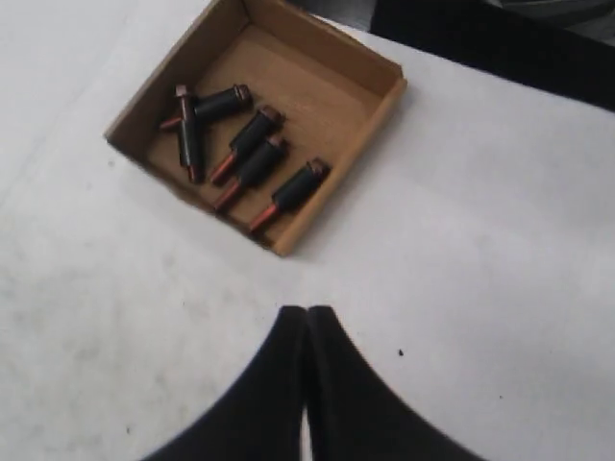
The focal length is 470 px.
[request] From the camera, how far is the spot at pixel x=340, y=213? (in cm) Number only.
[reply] 34.0
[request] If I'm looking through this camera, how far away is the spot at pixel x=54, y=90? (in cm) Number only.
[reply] 38.4
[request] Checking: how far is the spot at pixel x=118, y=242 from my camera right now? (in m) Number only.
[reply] 0.351
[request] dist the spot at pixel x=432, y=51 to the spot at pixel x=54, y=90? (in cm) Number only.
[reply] 30.3
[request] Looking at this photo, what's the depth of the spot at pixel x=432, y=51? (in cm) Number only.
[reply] 36.2
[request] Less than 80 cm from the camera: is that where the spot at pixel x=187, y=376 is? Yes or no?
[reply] yes
